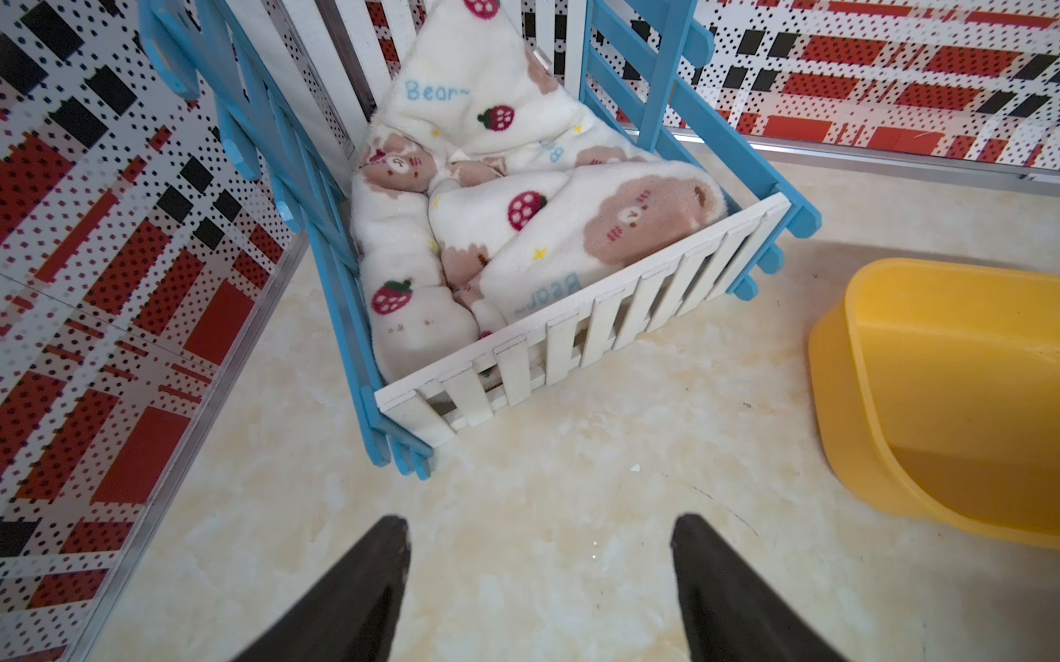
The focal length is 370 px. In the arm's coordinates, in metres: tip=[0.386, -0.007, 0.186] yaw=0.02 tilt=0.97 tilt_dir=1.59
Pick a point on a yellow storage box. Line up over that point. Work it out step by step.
Yellow storage box: at (936, 343)
Spot straight below the gripper: (534, 540)
Offset right in the image ≈ 0.323 m
Offset up in the image ≈ 0.129 m
Image right, in the arm's axes = (cos(yaw), sin(yaw)) = (cos(0.02), sin(0.02)) = (1.000, 0.020)
Image up, in the arm's axes = (-sin(yaw), cos(yaw)) = (-0.020, 1.000)
Move = offset right · image right + offset up · image up = 0.323 · (1.000, 0.020) + 0.129 · (-0.020, 1.000) = (0.320, 0.135) m
Target = tip + move = (0.386, -0.007) + (0.320, 0.135) = (0.706, 0.128) m
Length of the move = √(0.320² + 0.135²) = 0.347 m
Lined up before moving (within 0.02 m)? 0.347 ≥ 0.02, so no
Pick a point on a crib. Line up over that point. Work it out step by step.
Crib: at (414, 412)
Spot straight below the gripper: (534, 540)
Offset right in the image ≈ -0.067 m
Offset up in the image ≈ 0.058 m
Image right, in the arm's axes = (cos(yaw), sin(yaw)) = (cos(0.02), sin(0.02)) = (1.000, 0.020)
Image up, in the arm's axes = (-sin(yaw), cos(yaw)) = (-0.020, 1.000)
Move = offset right · image right + offset up · image up = -0.067 · (1.000, 0.020) + 0.058 · (-0.020, 1.000) = (-0.068, 0.057) m
Target = tip + move = (0.386, -0.007) + (-0.068, 0.057) = (0.318, 0.050) m
Length of the move = √((-0.068)² + 0.057²) = 0.089 m
Lined up before moving (within 0.02 m)? 0.089 ≥ 0.02, so no
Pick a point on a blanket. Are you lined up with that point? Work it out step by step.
Blanket: at (509, 201)
Spot straight below the gripper: (534, 540)
Offset right in the image ≈ -0.018 m
Offset up in the image ≈ 0.209 m
Image right, in the arm's axes = (cos(yaw), sin(yaw)) = (cos(0.02), sin(0.02)) = (1.000, 0.020)
Image up, in the arm's axes = (-sin(yaw), cos(yaw)) = (-0.020, 1.000)
Move = offset right · image right + offset up · image up = -0.018 · (1.000, 0.020) + 0.209 · (-0.020, 1.000) = (-0.022, 0.209) m
Target = tip + move = (0.386, -0.007) + (-0.022, 0.209) = (0.364, 0.202) m
Length of the move = √((-0.022)² + 0.209²) = 0.210 m
Lined up (within 0.02 m)? 0.210 ≥ 0.02, so no
